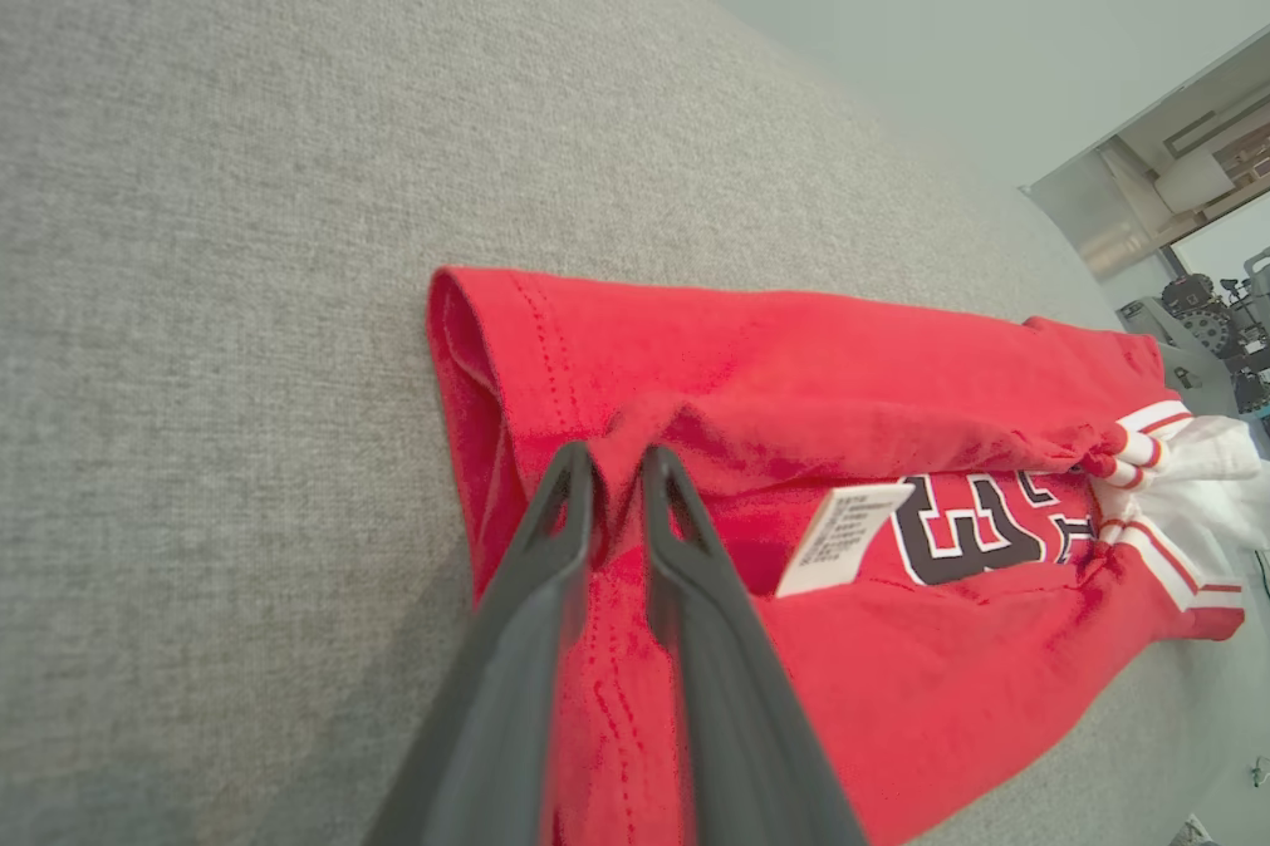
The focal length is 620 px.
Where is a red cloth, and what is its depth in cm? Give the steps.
Location: (957, 663)
Endpoints: (783, 293), (913, 834)
Span in the image = sqrt((913 - 783)^2 + (834 - 293)^2) = 556 px
True span ≈ 14.5 cm
Distance = focal length * true span / span in the image = 620 * 14.5 / 556 = 16.2 cm
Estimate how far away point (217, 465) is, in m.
0.101
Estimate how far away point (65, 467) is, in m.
0.090
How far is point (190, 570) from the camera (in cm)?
9.4
